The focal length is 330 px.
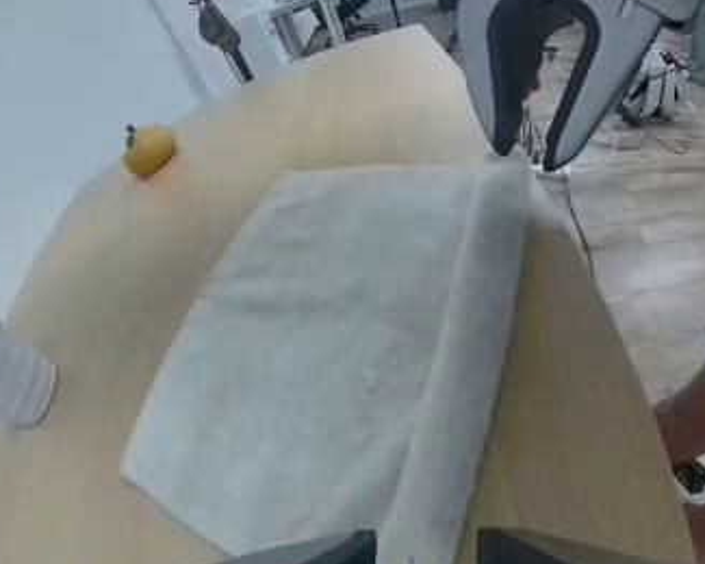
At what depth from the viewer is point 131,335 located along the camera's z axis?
30.0 centimetres

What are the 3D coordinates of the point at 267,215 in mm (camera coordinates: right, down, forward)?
(-79, -63, 320)

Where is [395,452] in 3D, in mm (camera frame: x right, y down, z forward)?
(19, 81, 141)

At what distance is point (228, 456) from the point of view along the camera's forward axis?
176 millimetres

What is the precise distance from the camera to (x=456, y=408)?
0.145m

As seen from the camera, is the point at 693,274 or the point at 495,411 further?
the point at 693,274

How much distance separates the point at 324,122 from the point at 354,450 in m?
0.396

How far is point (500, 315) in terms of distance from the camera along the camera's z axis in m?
0.170

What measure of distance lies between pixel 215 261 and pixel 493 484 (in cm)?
29.0

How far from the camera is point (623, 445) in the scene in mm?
105

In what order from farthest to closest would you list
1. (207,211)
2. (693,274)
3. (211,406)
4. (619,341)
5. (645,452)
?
(693,274)
(207,211)
(211,406)
(619,341)
(645,452)

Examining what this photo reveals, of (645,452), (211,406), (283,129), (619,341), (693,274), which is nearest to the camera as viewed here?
(645,452)

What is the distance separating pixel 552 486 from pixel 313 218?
25.9cm

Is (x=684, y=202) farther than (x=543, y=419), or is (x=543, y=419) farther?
(x=684, y=202)

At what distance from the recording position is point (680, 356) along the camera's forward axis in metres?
0.682

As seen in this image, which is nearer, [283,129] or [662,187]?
[283,129]

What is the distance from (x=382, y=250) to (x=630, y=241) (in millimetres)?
1272

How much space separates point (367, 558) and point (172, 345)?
24.5 centimetres

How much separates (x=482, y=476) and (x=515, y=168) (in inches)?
9.09

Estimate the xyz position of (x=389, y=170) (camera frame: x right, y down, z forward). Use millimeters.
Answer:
(30, -99, 294)

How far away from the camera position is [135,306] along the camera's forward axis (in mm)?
326

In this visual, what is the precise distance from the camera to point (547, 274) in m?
0.178

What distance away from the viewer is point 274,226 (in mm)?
303
